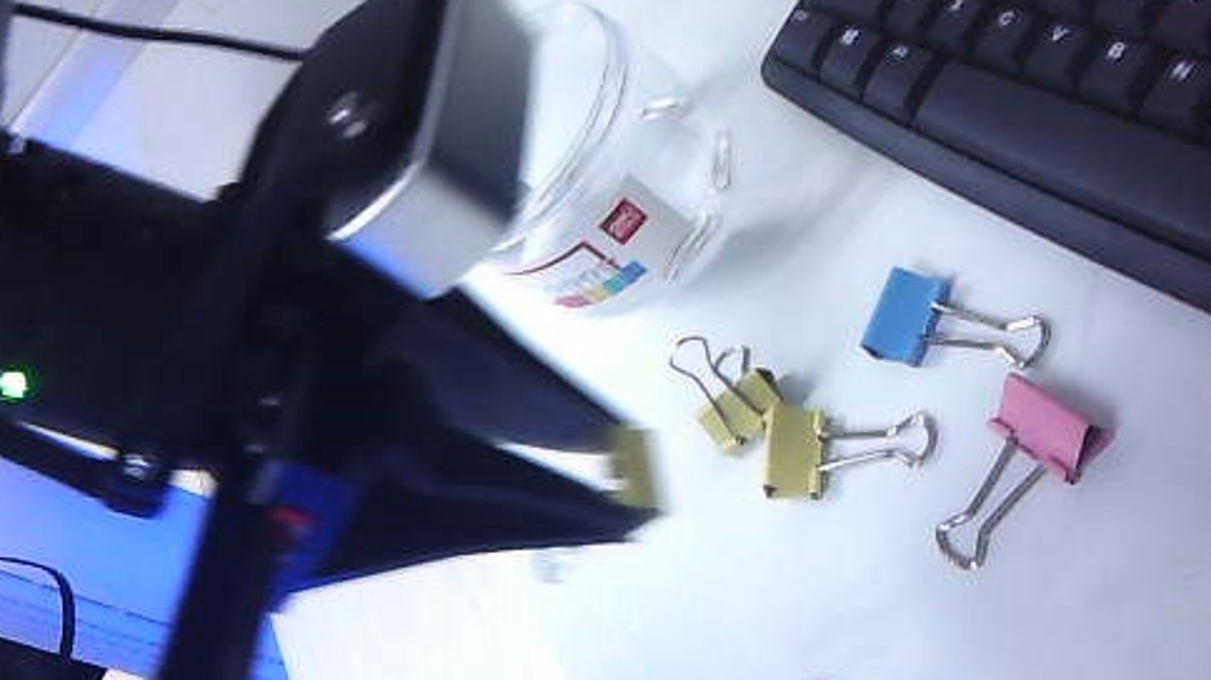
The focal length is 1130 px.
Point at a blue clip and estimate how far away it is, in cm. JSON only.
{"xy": [899, 333], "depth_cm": 32.1}
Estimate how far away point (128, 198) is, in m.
0.234
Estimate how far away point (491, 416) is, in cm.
28.3
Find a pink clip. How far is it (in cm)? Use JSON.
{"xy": [1032, 421], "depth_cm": 28.1}
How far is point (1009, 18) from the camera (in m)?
0.325
